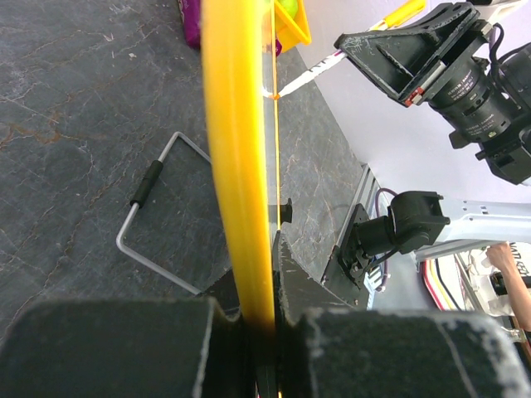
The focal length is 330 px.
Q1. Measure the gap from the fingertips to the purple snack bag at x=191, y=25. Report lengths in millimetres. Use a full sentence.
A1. The purple snack bag at x=191, y=25 lies roughly 348 millimetres from the fingertips.

